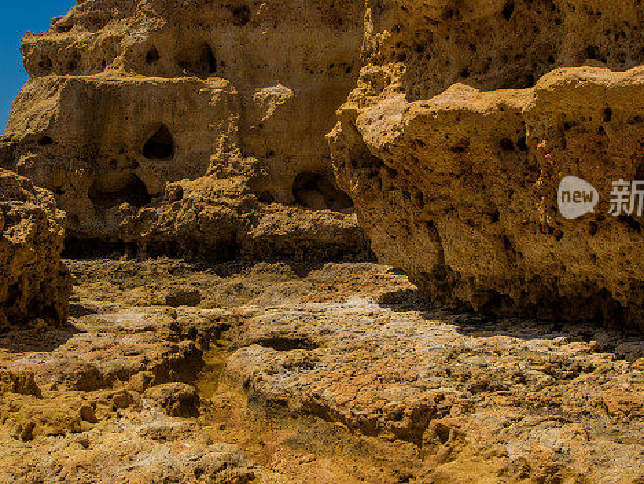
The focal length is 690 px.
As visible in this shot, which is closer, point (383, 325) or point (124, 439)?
point (124, 439)

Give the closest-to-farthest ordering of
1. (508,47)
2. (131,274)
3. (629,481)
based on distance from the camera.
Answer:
(629,481), (508,47), (131,274)

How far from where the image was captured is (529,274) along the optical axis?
8239 mm

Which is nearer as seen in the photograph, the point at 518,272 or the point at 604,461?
the point at 604,461

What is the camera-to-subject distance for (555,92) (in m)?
6.85

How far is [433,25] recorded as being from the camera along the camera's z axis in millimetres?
9068

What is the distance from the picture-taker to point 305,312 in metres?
9.66

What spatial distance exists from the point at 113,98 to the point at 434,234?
9.33m

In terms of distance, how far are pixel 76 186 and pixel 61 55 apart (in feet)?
13.3

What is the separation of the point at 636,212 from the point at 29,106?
1386 centimetres

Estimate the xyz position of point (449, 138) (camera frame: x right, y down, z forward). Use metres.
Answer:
(1.53, -1.25, 8.21)

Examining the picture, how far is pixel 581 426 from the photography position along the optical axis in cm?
530

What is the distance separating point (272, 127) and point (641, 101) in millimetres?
9867

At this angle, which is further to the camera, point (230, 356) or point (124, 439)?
point (230, 356)

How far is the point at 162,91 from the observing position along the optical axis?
1533cm

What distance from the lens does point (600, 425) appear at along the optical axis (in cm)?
534

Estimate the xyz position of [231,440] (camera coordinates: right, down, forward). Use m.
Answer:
(-0.80, 1.73, 6.14)

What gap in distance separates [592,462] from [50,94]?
14.3 m

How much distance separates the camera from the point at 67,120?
595 inches

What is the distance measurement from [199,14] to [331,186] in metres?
5.20

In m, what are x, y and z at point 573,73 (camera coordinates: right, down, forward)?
(2.48, -1.66, 6.73)

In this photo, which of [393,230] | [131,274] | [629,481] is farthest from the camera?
[131,274]

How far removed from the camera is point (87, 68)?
55.0ft
